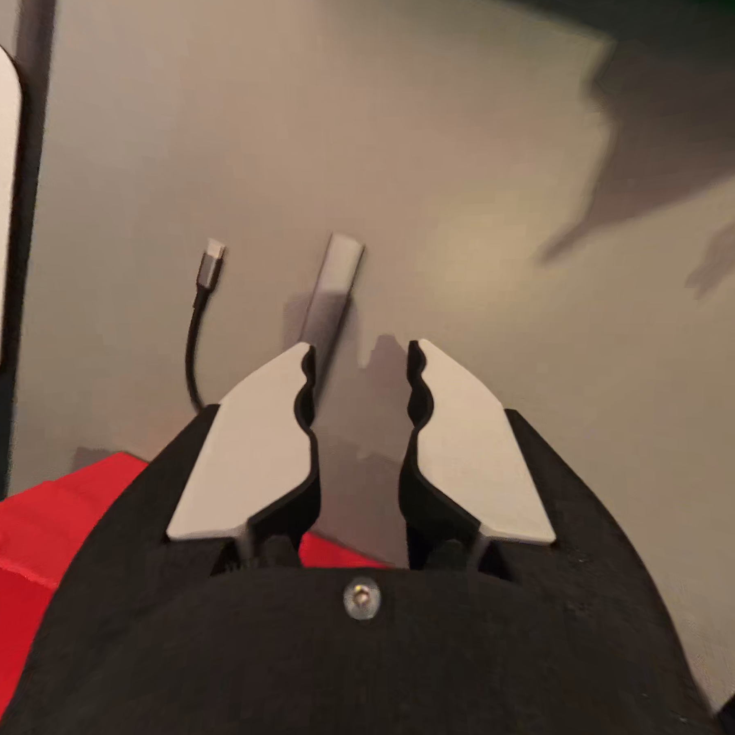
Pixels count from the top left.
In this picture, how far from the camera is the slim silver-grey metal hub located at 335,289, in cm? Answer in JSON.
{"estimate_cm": 19.8}
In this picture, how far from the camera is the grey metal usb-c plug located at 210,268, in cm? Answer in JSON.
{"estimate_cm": 20.5}
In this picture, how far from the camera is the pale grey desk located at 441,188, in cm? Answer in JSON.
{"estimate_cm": 18.8}
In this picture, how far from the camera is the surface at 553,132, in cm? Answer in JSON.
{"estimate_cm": 17.7}
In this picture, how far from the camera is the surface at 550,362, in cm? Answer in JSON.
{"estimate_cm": 20.3}
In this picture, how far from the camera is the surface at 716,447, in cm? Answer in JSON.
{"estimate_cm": 20.4}
